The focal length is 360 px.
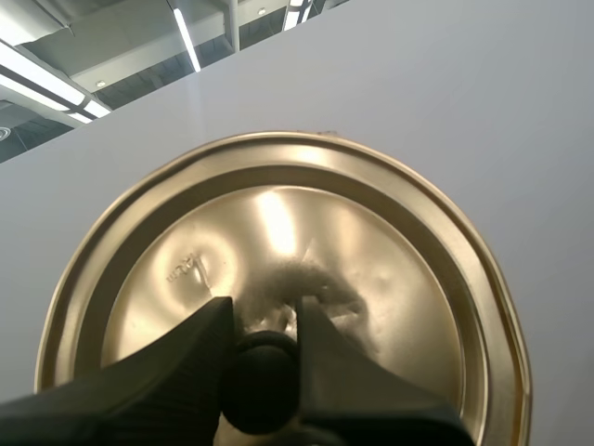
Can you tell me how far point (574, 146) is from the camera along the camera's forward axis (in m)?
0.273

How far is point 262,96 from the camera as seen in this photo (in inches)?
10.70

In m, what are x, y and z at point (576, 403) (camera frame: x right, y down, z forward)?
(0.176, 0.117, 0.231)

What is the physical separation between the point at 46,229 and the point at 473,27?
1.180 ft

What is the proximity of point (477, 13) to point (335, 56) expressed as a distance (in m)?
0.128

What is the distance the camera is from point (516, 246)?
0.255 m

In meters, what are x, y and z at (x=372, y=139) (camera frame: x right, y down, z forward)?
(0.051, -0.061, 0.268)

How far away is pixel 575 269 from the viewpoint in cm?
25.1

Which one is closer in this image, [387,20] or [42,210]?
[42,210]

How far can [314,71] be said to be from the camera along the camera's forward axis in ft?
0.916

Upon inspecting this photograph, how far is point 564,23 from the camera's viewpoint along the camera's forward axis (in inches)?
11.71

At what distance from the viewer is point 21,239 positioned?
0.791ft

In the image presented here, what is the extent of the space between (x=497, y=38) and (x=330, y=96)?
0.490 feet

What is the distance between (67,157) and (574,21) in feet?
1.357

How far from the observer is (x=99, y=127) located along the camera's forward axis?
10.18 inches

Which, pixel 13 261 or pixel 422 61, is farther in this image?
pixel 422 61
